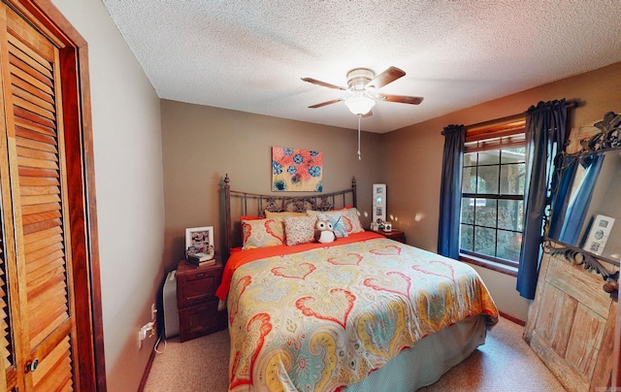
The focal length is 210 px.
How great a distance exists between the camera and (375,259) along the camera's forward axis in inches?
80.9

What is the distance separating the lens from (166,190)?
96.7 inches

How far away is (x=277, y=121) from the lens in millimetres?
3031

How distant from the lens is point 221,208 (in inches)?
108

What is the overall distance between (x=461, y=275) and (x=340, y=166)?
230cm

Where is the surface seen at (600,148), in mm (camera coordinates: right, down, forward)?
(2278, -370, 1652)

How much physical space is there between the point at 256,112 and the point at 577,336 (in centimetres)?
373

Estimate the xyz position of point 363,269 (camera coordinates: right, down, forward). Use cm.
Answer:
(46, 64, 183)

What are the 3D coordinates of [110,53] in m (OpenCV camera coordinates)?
(-1.15, -0.82, 1.21)

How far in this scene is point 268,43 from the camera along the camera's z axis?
1.49 meters

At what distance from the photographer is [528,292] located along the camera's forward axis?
2.10 metres

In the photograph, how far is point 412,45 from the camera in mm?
1508

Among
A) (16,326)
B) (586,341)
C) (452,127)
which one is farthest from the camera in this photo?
(452,127)

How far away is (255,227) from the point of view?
2.51 meters

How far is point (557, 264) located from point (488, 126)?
5.23ft

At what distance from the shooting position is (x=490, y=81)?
2033 millimetres

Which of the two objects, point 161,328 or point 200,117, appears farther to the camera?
point 200,117

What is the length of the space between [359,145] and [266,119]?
1.65 metres

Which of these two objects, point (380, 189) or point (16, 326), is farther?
point (380, 189)

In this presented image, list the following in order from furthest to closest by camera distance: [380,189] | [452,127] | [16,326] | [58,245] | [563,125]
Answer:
[380,189], [452,127], [563,125], [58,245], [16,326]

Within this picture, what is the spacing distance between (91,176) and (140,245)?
85cm

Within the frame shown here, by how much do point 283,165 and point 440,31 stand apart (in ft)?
7.19
